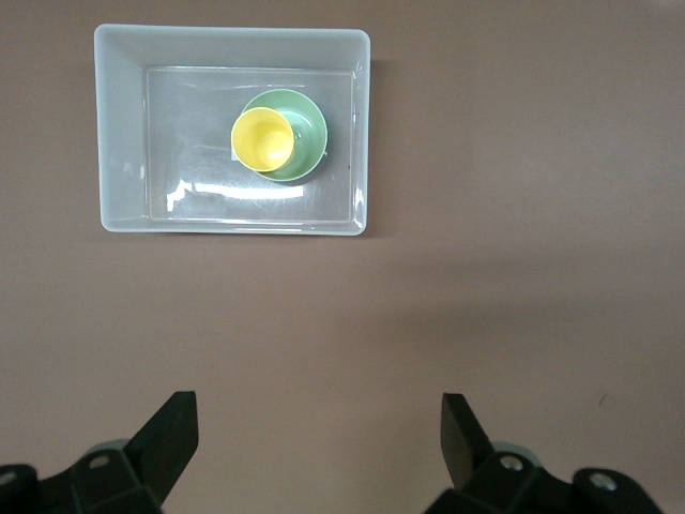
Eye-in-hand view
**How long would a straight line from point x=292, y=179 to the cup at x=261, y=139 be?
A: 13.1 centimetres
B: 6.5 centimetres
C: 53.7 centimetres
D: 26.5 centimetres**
B

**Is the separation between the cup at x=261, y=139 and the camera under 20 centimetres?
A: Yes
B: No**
B

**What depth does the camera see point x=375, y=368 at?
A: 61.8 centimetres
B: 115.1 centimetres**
A

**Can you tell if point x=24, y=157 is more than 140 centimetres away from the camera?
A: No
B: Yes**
A

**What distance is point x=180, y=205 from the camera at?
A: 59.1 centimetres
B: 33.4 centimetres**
A

